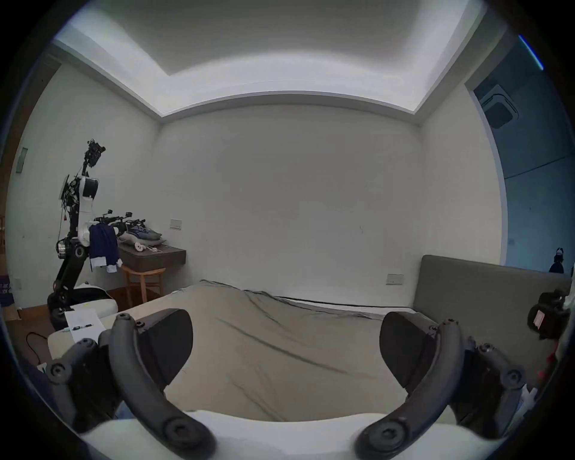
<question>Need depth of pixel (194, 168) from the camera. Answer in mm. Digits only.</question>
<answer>1550</answer>
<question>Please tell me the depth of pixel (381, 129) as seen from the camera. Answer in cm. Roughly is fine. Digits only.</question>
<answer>130</answer>
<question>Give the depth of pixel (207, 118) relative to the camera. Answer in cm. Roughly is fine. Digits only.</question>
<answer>154</answer>
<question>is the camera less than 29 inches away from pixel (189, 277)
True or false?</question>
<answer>False</answer>
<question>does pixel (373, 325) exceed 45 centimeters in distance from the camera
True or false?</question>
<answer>True</answer>
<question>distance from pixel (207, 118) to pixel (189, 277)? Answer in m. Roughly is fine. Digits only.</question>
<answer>1.79</answer>
